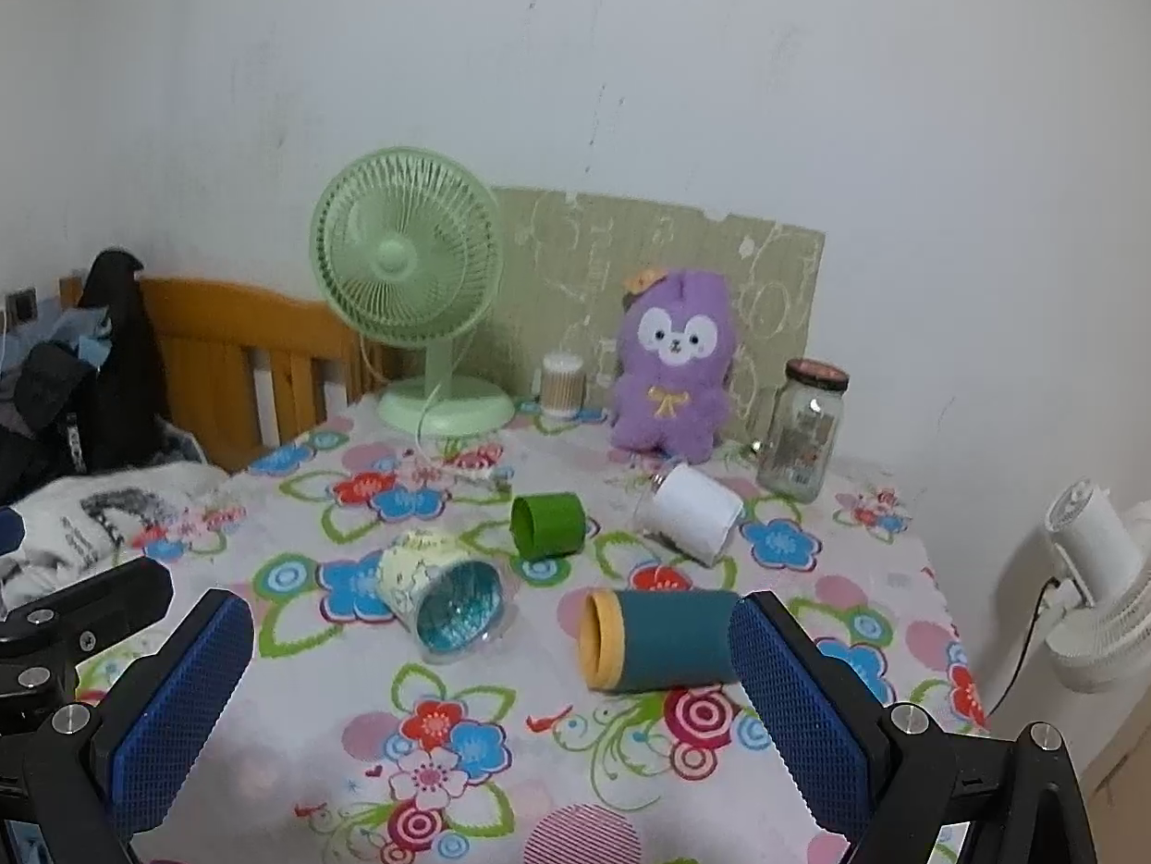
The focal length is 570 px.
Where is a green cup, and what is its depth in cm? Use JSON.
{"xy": [549, 524], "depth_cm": 43.8}
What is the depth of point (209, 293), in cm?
89.2
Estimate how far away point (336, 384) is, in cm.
89.6
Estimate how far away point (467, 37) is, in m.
0.625
